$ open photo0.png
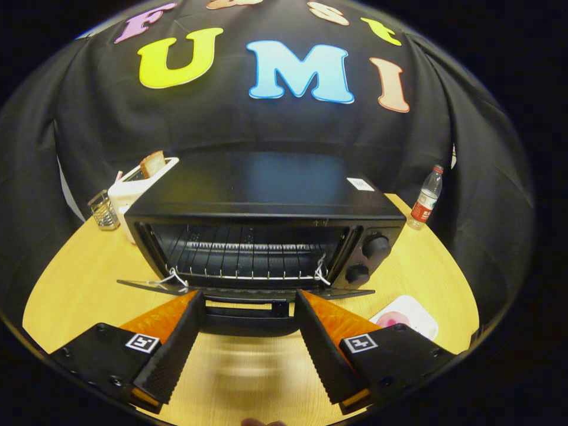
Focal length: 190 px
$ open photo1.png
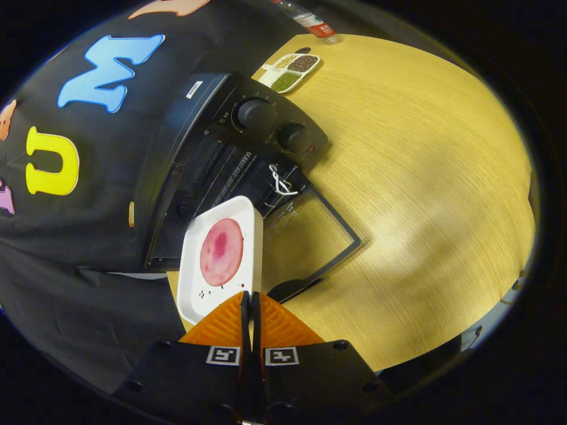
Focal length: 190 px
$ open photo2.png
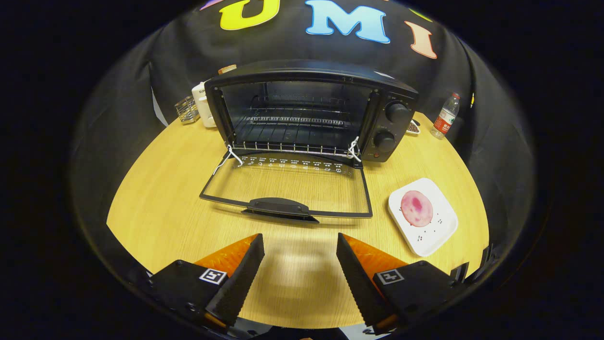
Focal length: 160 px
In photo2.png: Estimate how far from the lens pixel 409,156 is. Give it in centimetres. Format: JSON {"estimate_cm": 33.5}
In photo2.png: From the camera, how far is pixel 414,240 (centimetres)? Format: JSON {"estimate_cm": 18.3}
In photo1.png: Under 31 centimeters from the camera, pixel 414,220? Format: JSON {"estimate": true}
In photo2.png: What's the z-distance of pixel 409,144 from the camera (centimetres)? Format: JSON {"estimate_cm": 37.6}
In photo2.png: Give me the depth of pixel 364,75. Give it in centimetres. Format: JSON {"estimate_cm": 17.5}
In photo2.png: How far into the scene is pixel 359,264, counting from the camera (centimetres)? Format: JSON {"estimate_cm": 8.2}
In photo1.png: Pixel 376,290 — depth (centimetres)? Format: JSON {"estimate_cm": 18.5}
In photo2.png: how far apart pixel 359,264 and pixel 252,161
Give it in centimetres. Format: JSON {"estimate_cm": 29.8}
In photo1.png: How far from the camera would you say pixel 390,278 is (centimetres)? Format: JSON {"estimate_cm": 17.9}
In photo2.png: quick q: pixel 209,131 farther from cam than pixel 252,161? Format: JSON {"estimate": true}
